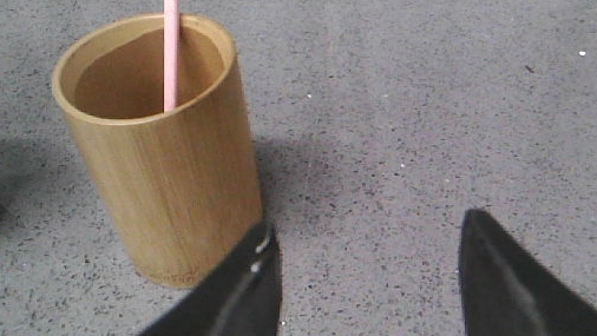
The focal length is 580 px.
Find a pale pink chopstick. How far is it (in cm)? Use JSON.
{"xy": [171, 37], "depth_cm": 28.7}
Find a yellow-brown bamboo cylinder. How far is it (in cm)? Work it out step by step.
Position in the image: (174, 173)
Opposite edges: (93, 181), (246, 111)
Size in pixels = √((246 − 93)² + (181 − 111)²) = 168 px
Real size ≈ 7.6 cm
Depth = focal length × real size ÷ size in pixels = 580 × 7.6 ÷ 168 = 26.2 cm
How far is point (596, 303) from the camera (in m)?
0.320
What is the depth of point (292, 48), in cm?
49.1
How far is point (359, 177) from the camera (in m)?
0.385
